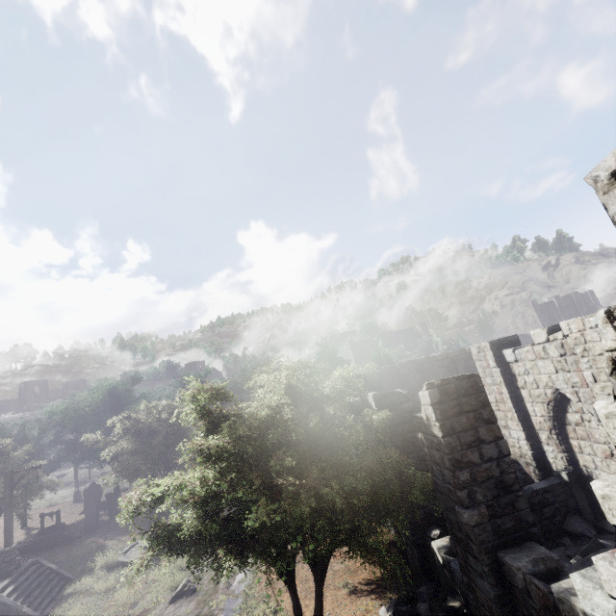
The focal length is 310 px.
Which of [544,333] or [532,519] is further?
[544,333]

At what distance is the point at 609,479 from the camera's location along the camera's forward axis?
11.7 ft

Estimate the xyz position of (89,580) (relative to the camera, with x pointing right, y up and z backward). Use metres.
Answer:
(-11.01, -13.73, -15.49)

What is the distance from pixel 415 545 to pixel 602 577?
7513mm

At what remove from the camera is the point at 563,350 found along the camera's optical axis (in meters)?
9.20

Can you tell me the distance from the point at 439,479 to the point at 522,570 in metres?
1.93

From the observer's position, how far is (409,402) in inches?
437

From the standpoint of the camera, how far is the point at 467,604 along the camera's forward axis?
7715mm

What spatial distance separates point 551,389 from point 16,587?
23941mm

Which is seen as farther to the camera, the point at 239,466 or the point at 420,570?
the point at 420,570

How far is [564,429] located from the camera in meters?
10.1

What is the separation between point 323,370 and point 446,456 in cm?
1117

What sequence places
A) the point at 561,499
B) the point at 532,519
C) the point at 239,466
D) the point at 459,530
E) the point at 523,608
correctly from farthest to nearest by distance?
the point at 561,499 > the point at 239,466 > the point at 459,530 > the point at 532,519 > the point at 523,608

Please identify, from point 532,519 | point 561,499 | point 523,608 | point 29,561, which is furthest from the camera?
point 29,561

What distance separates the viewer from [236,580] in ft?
42.2

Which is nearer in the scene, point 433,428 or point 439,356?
point 433,428

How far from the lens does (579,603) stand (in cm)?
421

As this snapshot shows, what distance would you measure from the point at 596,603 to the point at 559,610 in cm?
104

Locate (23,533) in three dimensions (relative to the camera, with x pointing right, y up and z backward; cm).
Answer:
(-2589, -2054, -2803)

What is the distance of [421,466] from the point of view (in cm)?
1056

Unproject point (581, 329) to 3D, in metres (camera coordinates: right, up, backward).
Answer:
(7.25, -0.57, -8.16)

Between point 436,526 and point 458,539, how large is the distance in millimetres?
3835

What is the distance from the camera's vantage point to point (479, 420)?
6.57 m
